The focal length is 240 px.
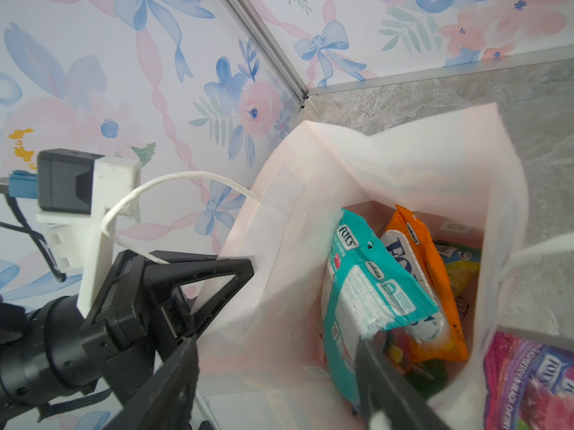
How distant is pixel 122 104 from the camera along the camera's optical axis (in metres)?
0.428

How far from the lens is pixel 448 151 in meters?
0.133

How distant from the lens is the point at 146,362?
0.146m

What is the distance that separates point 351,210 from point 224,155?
418mm

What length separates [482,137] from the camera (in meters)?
0.116

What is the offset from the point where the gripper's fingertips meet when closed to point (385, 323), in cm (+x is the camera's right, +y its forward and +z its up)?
(7.7, 8.7, -2.4)

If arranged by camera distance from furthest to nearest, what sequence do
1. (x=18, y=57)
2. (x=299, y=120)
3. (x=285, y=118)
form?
(x=285, y=118) > (x=299, y=120) > (x=18, y=57)

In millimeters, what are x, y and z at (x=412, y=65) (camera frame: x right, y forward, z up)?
(246, 491, 278)

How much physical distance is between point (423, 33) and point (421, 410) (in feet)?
1.778

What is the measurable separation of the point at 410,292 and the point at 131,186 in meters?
0.204

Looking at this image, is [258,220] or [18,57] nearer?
[258,220]

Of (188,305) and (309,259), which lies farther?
(309,259)

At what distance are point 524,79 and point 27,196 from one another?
22.18 inches

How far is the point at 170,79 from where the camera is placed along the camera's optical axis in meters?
0.477

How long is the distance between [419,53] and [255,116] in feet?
1.234

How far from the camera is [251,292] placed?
0.212 meters

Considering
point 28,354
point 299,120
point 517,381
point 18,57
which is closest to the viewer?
point 28,354

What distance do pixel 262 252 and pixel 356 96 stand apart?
0.469 m

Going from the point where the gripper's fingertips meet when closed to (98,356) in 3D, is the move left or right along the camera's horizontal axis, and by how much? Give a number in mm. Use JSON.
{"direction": "left", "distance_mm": 97}

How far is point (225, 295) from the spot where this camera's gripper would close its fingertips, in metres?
0.110

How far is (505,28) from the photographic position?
1.236 ft

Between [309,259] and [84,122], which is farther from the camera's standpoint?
[84,122]

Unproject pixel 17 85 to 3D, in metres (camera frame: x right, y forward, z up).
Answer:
(-0.391, 0.332, 0.177)

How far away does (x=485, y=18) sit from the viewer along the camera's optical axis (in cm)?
37.6

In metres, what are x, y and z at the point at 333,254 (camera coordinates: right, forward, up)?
(0.050, 0.272, -0.042)

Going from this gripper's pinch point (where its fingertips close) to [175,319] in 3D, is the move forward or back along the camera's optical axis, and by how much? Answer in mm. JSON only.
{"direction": "forward", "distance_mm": 81}

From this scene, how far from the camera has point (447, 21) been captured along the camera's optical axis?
40.1 cm
